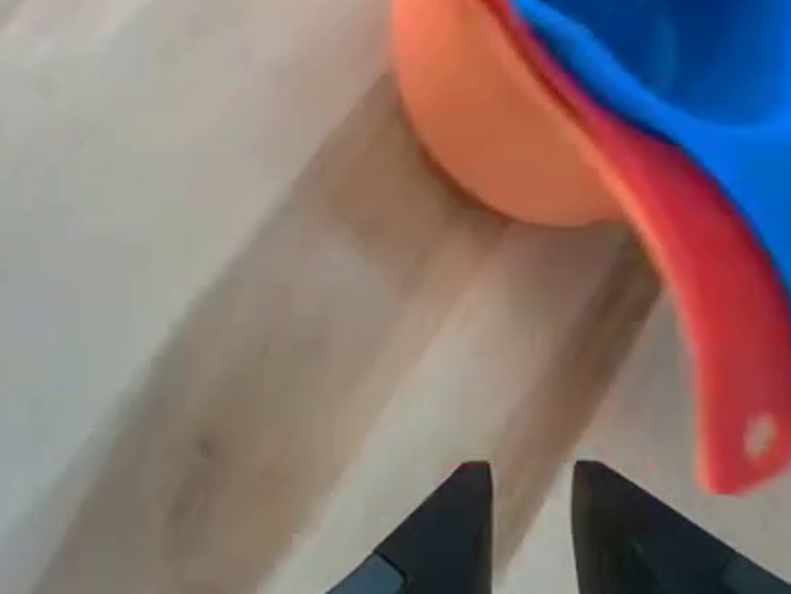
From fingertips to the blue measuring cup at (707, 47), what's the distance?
10.9 centimetres
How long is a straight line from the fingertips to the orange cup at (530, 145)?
6.5 centimetres
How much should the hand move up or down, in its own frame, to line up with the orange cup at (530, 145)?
4.9 centimetres up
